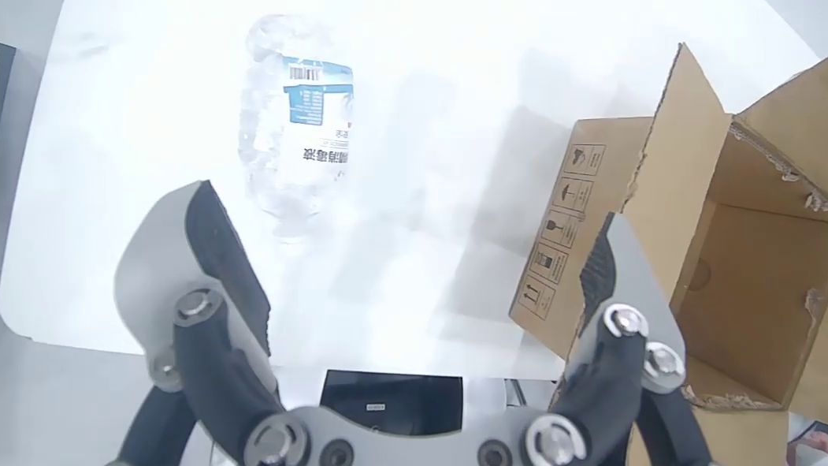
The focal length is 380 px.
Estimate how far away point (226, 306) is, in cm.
8.0
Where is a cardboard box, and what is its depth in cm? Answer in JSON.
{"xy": [795, 306], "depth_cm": 42.0}
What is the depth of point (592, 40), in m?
0.42
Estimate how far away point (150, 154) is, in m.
0.28
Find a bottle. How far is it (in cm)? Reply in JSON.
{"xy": [298, 95], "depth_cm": 25.9}
